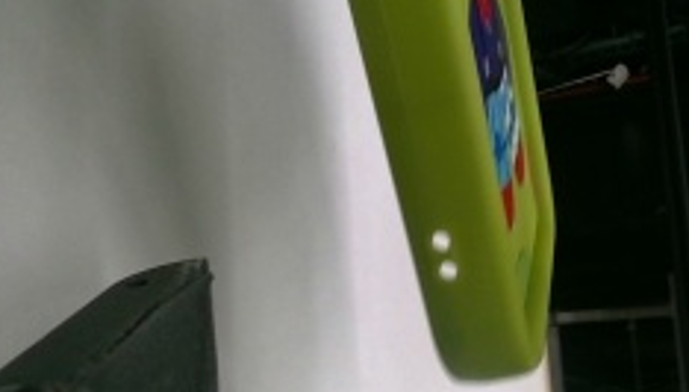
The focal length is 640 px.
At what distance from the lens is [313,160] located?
0.22 meters

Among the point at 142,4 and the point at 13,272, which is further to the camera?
the point at 142,4

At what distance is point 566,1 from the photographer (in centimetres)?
130.8

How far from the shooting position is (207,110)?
0.583 ft

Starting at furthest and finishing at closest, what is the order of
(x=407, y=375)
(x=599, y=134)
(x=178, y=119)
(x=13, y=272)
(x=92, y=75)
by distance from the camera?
(x=599, y=134)
(x=407, y=375)
(x=178, y=119)
(x=92, y=75)
(x=13, y=272)

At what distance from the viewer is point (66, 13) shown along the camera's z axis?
0.14 meters

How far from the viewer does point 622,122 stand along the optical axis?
1522mm

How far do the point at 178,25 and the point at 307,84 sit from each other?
0.06m

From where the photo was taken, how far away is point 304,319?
0.20m

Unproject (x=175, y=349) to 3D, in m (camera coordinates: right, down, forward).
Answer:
(-0.020, 0.019, 0.080)

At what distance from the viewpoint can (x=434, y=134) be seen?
9.6 centimetres

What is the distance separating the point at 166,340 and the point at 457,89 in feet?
0.17

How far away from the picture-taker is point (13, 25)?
13.4 centimetres

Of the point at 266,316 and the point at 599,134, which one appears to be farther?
the point at 599,134

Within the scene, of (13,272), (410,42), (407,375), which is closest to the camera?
(410,42)

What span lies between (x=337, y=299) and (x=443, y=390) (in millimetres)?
97

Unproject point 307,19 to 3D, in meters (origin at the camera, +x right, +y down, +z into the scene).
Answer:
(-0.012, -0.061, 0.230)

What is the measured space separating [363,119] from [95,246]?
13.5 cm

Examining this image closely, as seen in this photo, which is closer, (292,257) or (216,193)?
(216,193)

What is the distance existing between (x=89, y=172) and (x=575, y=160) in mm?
1564

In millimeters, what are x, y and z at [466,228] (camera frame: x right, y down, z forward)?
(19, 5, 99)

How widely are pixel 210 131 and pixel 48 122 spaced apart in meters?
0.05

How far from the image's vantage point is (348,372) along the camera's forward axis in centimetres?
21.9
